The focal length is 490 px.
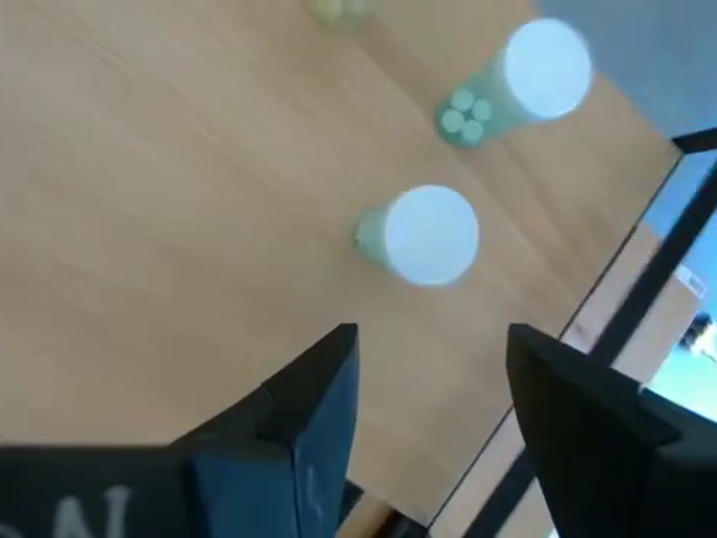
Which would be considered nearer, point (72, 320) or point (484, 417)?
point (72, 320)

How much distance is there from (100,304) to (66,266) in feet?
0.053

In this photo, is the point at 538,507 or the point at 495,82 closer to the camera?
the point at 495,82

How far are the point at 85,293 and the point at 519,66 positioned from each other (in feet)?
0.503

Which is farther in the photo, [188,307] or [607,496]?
[188,307]

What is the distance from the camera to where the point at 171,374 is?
173 millimetres

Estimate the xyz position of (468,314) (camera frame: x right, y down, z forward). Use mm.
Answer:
(44, 18, 193)

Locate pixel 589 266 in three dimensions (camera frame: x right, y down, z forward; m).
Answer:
(0.100, -0.001, 0.205)

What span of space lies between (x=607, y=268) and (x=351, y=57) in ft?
0.460

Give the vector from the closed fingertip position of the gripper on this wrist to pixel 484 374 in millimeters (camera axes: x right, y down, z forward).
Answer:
(35, 24, 87)

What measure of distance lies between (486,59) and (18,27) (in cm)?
16.2

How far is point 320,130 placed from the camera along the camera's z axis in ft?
0.583

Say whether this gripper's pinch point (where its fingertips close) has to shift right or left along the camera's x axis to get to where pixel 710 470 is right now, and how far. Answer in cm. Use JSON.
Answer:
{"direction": "right", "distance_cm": 1.9}

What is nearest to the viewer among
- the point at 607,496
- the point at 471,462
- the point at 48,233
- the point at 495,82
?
the point at 607,496

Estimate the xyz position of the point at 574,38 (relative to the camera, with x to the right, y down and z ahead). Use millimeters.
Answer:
(59, -64, 129)

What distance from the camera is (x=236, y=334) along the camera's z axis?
6.93 inches

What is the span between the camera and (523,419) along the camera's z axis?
0.308ft

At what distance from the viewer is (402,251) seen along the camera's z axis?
12.6 centimetres

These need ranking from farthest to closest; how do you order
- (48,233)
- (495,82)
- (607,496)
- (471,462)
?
(471,462) → (48,233) → (495,82) → (607,496)

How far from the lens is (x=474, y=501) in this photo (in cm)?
19.7

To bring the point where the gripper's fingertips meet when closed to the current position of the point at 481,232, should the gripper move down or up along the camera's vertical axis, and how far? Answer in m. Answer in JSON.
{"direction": "up", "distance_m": 0.033}

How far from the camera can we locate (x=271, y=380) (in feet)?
0.254

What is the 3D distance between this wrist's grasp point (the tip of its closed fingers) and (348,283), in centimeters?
7.8

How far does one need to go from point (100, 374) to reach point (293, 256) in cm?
7.7

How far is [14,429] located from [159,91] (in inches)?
4.85

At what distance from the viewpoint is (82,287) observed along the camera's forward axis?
6.53 inches

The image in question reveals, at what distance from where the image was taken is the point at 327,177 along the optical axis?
180 mm
